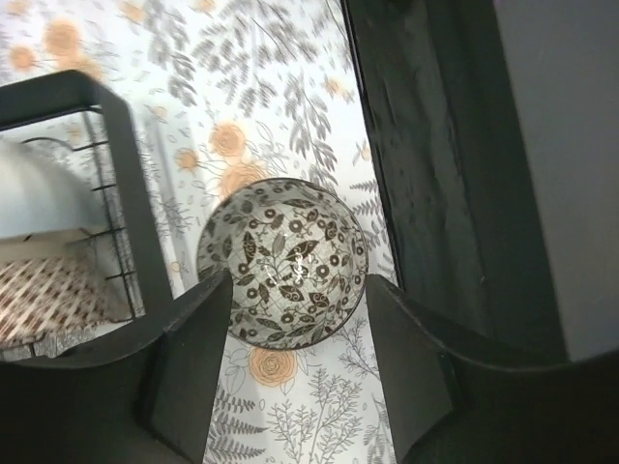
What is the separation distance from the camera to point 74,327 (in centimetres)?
22.4

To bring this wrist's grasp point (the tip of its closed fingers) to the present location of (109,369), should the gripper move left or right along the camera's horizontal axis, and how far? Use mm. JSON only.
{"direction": "left", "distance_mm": 28}

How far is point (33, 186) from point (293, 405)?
0.244m

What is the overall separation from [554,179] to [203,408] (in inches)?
12.64

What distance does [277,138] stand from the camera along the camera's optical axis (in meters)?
0.316

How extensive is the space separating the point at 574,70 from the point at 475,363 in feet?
1.148

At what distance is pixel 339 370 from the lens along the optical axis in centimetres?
31.0

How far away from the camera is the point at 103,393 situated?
0.054 meters

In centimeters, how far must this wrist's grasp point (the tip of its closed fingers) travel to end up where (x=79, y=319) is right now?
15.8

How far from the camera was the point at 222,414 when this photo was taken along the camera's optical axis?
31.3 cm

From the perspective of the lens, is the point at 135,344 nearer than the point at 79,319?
Yes

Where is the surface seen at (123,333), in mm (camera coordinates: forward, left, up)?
(87, 41, -23)

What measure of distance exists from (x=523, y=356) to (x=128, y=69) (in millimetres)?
356

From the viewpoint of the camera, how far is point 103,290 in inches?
10.24

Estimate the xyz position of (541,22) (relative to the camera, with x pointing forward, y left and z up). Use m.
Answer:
(0.309, -0.198, 0.176)

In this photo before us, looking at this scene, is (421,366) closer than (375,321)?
Yes

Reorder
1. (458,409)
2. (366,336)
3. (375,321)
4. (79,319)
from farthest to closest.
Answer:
1. (366,336)
2. (79,319)
3. (375,321)
4. (458,409)

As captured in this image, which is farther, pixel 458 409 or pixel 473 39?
pixel 473 39

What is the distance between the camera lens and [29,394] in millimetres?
44

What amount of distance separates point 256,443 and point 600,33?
439 mm

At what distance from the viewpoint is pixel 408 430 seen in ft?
0.295

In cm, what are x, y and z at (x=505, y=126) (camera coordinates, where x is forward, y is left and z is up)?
(30.8, -16.7, 9.0)

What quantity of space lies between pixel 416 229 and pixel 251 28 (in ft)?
0.716

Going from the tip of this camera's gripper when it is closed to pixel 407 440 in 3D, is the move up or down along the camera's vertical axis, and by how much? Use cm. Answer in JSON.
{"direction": "down", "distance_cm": 3.1}

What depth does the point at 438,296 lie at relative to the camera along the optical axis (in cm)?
30.8

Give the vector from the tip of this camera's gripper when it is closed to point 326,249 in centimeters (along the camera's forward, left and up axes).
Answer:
(15.0, -2.1, 0.7)

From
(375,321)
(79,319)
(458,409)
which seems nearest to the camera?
(458,409)
